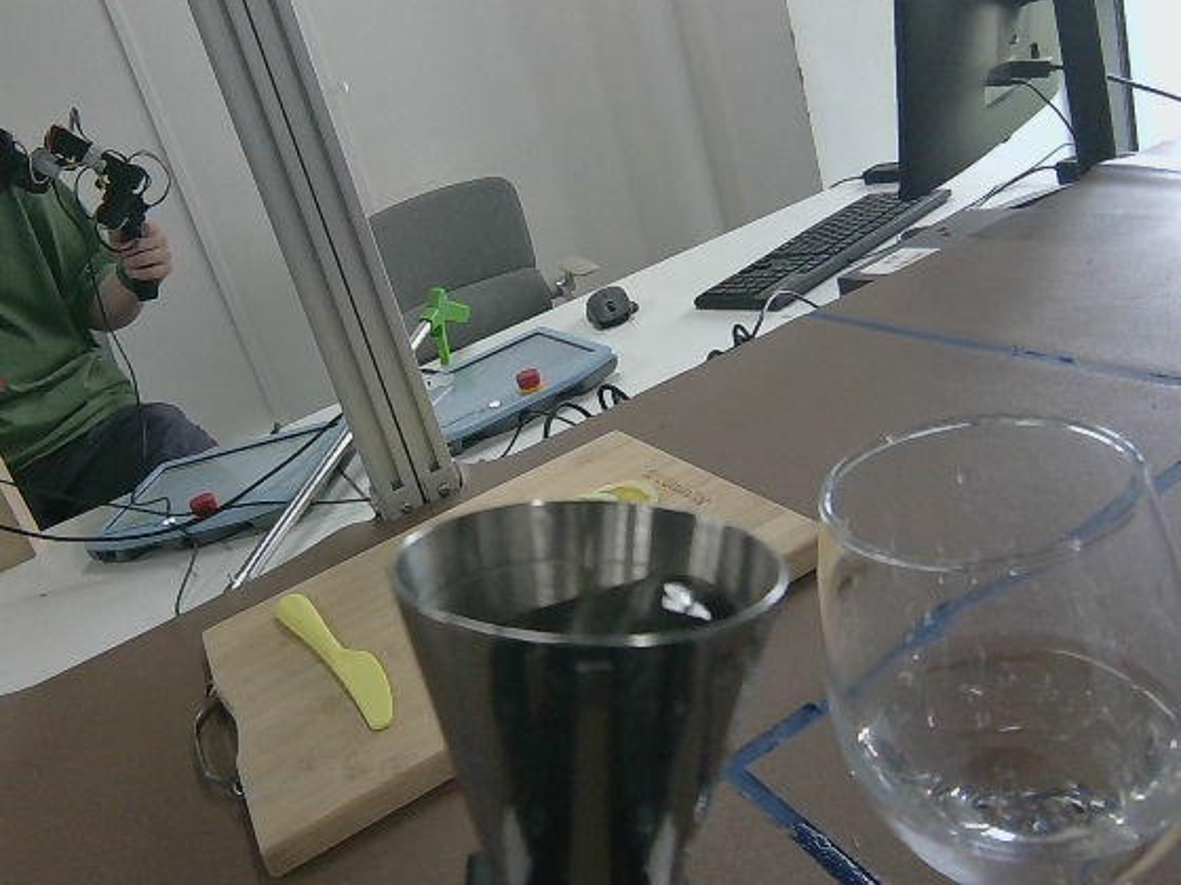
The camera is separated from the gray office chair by 2428 mm.
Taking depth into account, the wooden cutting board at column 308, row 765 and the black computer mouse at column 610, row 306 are 1002 mm apart.
